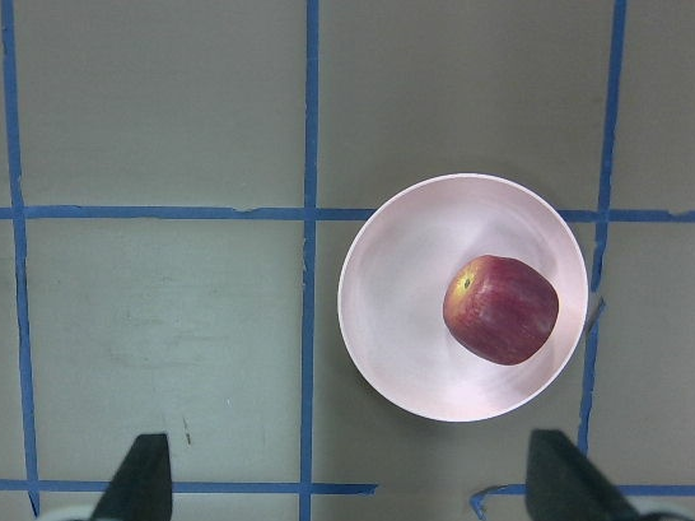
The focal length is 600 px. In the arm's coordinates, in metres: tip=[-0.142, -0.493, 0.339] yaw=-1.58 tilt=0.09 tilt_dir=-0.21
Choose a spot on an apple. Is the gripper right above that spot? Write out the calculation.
Apple: at (502, 306)
Where the gripper would land: (320, 302)
Error right in the image ≈ 0.126 m
Error up in the image ≈ 0.005 m
Image right, in the arm's axes = (cos(yaw), sin(yaw)) = (cos(-1.58), sin(-1.58)) = (-0.009, -1.000)
Image up, in the arm's axes = (-sin(yaw), cos(yaw)) = (1.000, -0.009)
Move = error right · image right + error up · image up = 0.126 · (-0.009, -1.000) + 0.005 · (1.000, -0.009) = (0.004, -0.126) m
Goal = tip + move = (-0.142, -0.493) + (0.004, -0.126) = (-0.138, -0.619) m
Distance to move = √(0.004² + (-0.126)²) = 0.126 m
Lined up (within 0.02 m)? 0.126 ≥ 0.02, so no
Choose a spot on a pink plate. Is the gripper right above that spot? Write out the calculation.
Pink plate: at (451, 219)
Where the gripper would land: (320, 302)
Error right in the image ≈ 0.106 m
Error up in the image ≈ 0.067 m
Image right, in the arm's axes = (cos(yaw), sin(yaw)) = (cos(-1.58), sin(-1.58)) = (-0.009, -1.000)
Image up, in the arm's axes = (-sin(yaw), cos(yaw)) = (1.000, -0.009)
Move = error right · image right + error up · image up = 0.106 · (-0.009, -1.000) + 0.067 · (1.000, -0.009) = (0.066, -0.107) m
Goal = tip + move = (-0.142, -0.493) + (0.066, -0.107) = (-0.076, -0.600) m
Distance to move = √(0.066² + (-0.107)²) = 0.126 m
Lined up (within 0.02 m)? 0.126 ≥ 0.02, so no
